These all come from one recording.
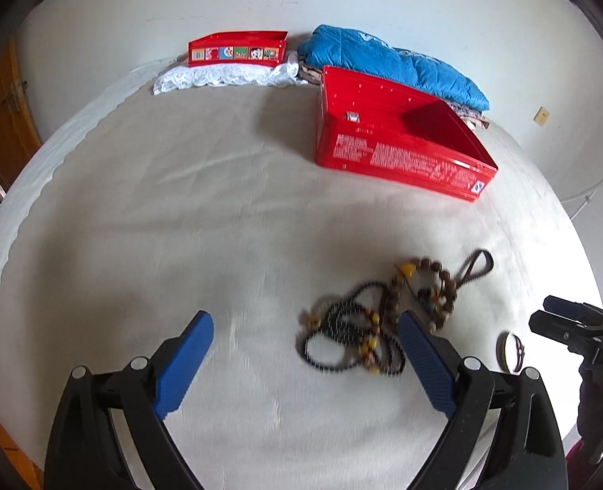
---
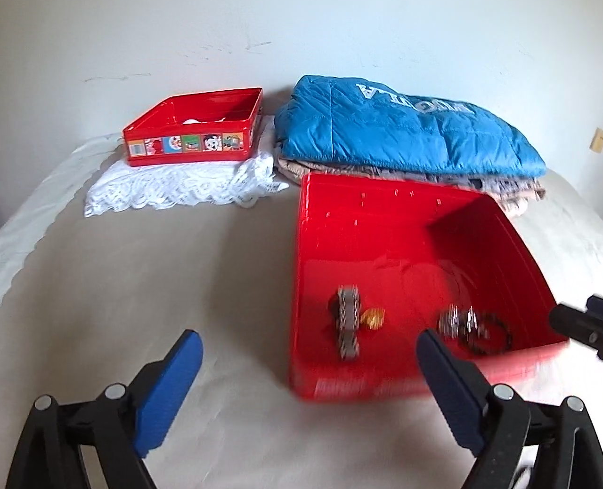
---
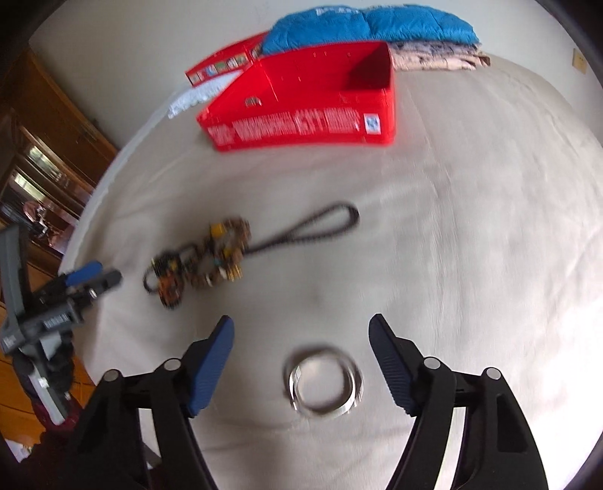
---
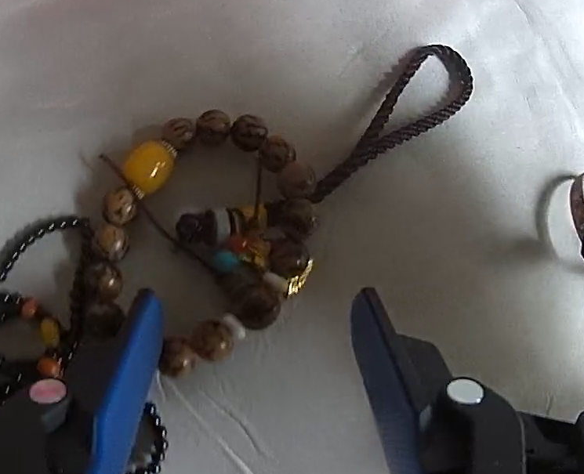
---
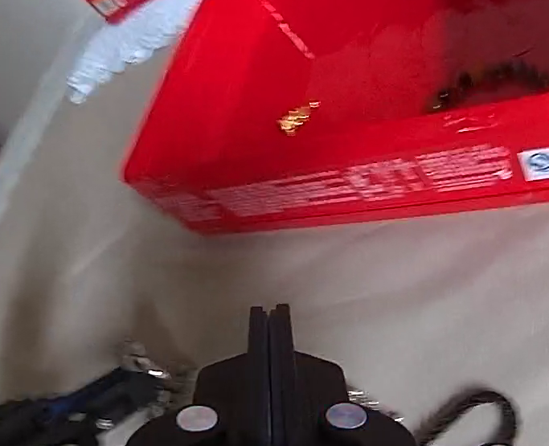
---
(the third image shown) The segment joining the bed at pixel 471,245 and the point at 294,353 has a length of 164 mm.
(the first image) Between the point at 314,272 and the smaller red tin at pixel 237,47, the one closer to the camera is the point at 314,272.
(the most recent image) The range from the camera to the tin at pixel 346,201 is 230 mm.
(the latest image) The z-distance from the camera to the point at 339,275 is 239 mm.
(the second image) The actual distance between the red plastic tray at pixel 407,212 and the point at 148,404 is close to 351 mm.
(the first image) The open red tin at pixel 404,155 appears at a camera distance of 246 mm.
